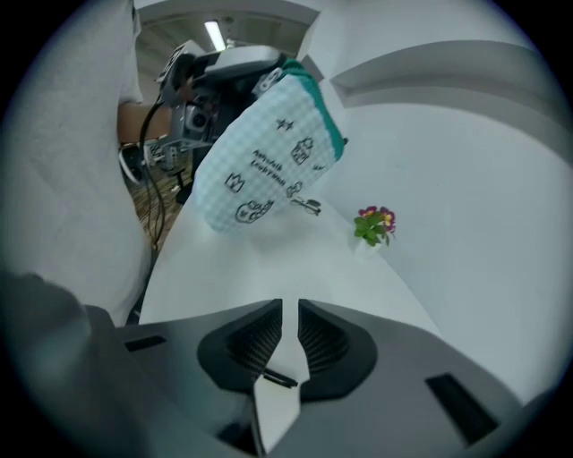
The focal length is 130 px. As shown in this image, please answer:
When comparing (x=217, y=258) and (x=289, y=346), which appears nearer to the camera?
(x=289, y=346)

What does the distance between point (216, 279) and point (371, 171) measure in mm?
742

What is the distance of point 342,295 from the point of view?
0.844 feet

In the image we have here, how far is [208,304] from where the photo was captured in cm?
18.0

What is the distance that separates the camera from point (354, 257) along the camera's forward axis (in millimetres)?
366

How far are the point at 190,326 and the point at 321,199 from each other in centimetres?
72.9

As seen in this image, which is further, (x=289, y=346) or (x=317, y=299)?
(x=317, y=299)

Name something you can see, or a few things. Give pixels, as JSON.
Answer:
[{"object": "pouch", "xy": [268, 161]}]

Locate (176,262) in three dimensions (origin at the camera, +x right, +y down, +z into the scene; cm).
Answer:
(-21.8, 6.2, 21.5)

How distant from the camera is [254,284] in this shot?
23.2 centimetres

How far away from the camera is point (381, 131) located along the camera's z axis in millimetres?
482

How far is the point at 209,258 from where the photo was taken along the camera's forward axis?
0.808ft

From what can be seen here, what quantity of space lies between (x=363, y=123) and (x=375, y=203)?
470 mm

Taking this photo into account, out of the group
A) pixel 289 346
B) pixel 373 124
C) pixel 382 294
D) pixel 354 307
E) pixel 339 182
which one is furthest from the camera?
pixel 339 182

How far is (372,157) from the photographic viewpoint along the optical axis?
0.562 metres

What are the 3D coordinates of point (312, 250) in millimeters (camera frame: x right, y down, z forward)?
(60, 50, 349)

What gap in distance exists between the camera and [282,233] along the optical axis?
0.374m

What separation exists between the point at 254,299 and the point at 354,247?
0.300 m
